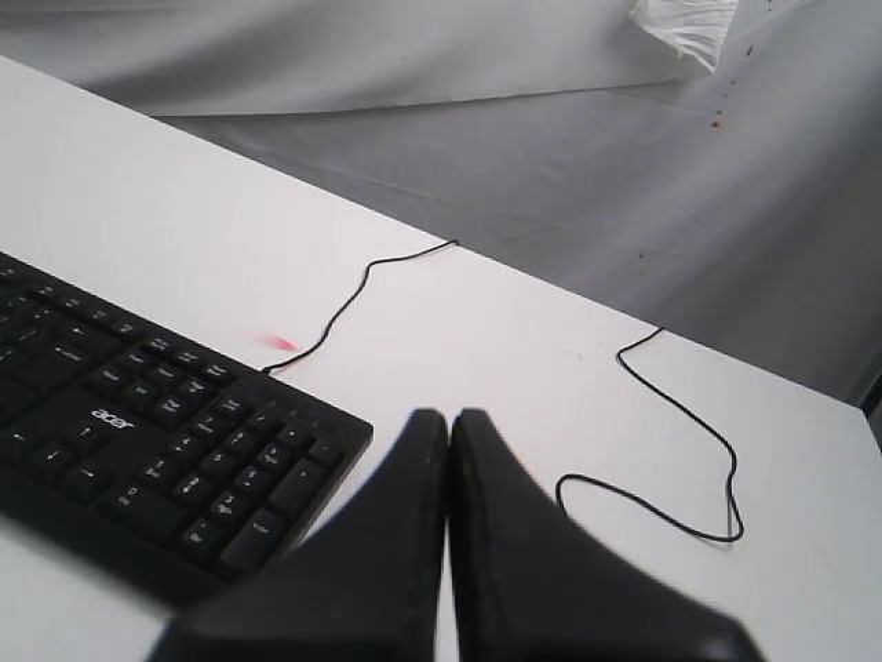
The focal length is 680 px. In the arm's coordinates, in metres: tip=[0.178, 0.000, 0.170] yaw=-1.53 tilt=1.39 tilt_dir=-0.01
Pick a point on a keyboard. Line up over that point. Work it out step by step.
Keyboard: at (153, 429)
Going straight down, the gripper lands: below the picture
Gap right in the picture ~ -0.098 m
Gap up in the picture ~ 0.173 m
Picture right, in the arm's axes = (cos(yaw), sin(yaw)) = (cos(-1.53), sin(-1.53)) = (0.041, -0.999)
Picture up, in the arm's axes = (-sin(yaw), cos(yaw)) = (0.999, 0.041)
Move = gap right * picture right + gap up * picture up = -0.098 * (0.041, -0.999) + 0.173 * (0.999, 0.041) = (0.169, 0.105) m
Target = tip + move = (0.178, 0.000) + (0.169, 0.105) = (0.347, 0.105) m
Length of the move = sqrt(0.169**2 + 0.105**2) = 0.199 m
Lined up before the move (within 0.02 m)? 0.199 >= 0.02, so no
